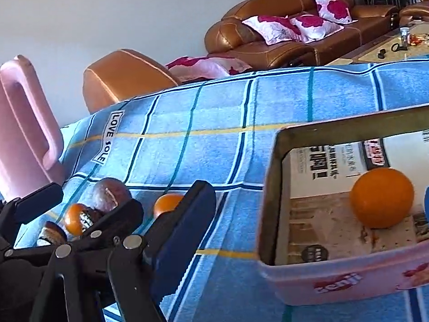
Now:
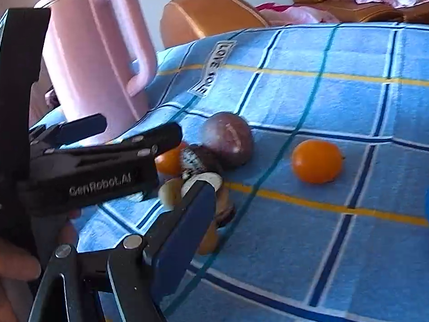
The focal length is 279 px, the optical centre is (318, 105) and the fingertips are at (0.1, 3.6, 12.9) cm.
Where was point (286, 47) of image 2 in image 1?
[163, 111]
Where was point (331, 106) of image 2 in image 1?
[197, 160]
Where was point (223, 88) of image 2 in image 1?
[116, 155]
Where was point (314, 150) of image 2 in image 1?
[169, 203]
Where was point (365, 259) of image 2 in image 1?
[206, 291]
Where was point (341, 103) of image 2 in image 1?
[204, 156]
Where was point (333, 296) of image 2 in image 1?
[180, 321]
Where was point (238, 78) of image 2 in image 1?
[127, 145]
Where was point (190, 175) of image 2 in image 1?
[86, 233]
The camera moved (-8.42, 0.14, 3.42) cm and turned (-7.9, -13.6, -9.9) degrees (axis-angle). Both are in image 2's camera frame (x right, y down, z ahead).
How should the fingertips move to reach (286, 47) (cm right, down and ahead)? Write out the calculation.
Match in image 1: (163, 111)
Lens distortion: too large to triangulate
Depth by eye ≈ 34.8 cm
Right of the camera ≈ -4.0 cm
Down from the camera ≈ -7.4 cm
From the fingertips = (right, down, depth) − fingertips = (-4.0, -7.4, 34.8) − (0.1, 3.6, 12.9) = (-4.1, -11.0, 21.9) cm
Would closing now pinch that exact spot? no
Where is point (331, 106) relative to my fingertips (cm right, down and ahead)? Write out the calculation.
Match in image 1: (197, 160)
Lens distortion: too large to triangulate
Depth by eye ≈ 28.7 cm
Right of the camera = (x − centre x) × depth / focal length = (331 − 318) × 28.7 / 279 = 1.3 cm
Down from the camera = (y − centre y) × depth / focal length = (106 − 105) × 28.7 / 279 = 0.1 cm
From the fingertips = (right, down, depth) − fingertips = (1.3, 0.1, 28.7) − (0.1, 3.6, 12.9) = (1.2, -3.5, 15.8) cm
Would closing now pinch that exact spot? no
